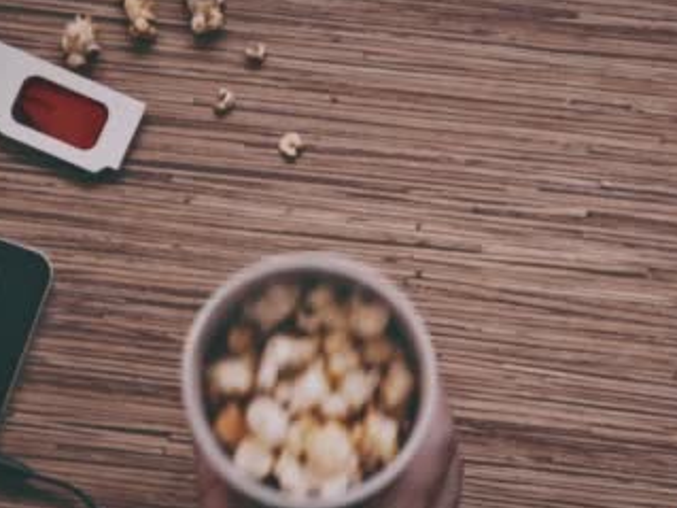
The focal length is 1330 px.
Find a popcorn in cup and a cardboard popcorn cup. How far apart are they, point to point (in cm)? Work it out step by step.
Popcorn in cup: pixel (308, 383), depth ≈ 46.5 cm
Cardboard popcorn cup: pixel (234, 311), depth ≈ 47.3 cm
Offset across the image ≈ 3.7 cm
Depth offset = 47.3 - 46.5 = 0.8 cm
Straight-line distance = √(offset across the image² + depth offset²) = √(3.7² + 0.8²) = 3.8 cm
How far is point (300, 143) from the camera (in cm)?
61.6
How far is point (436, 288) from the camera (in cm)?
61.2
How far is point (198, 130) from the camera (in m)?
0.62
